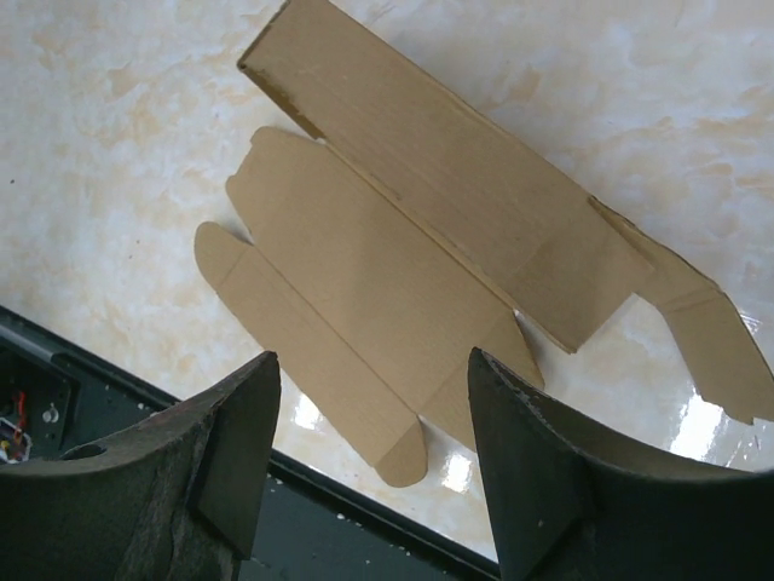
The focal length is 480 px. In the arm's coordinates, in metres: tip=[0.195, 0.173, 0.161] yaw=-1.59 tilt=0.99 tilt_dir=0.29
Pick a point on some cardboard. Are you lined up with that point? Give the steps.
Cardboard: at (549, 248)
Spot straight below the gripper: (480, 340)
Error right in the picture ≈ 0.048 m
Error up in the picture ≈ 0.040 m
Picture right, in the arm's axes = (cos(yaw), sin(yaw)) = (cos(-1.59), sin(-1.59)) = (-0.019, -1.000)
Picture up, in the arm's axes = (-sin(yaw), cos(yaw)) = (1.000, -0.019)
Move = error right × picture right + error up × picture up = 0.048 × (-0.019, -1.000) + 0.040 × (1.000, -0.019) = (0.039, -0.049) m
Goal = tip + move = (0.195, 0.173) + (0.039, -0.049) = (0.234, 0.124) m
Length of the move = √(0.039² + (-0.049)²) = 0.063 m
Lined up (within 0.02 m)? 0.063 ≥ 0.02, so no
